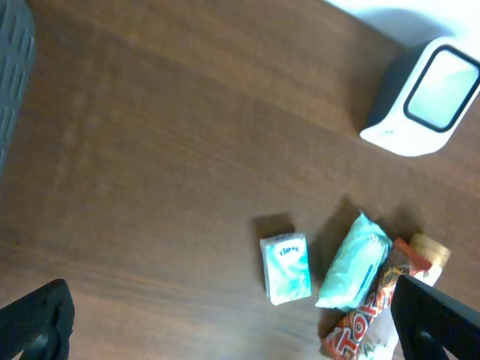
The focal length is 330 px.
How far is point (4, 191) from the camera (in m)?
0.337
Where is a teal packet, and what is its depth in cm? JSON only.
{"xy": [364, 251], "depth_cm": 40.0}
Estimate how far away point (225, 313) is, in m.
0.398
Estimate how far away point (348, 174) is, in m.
0.430
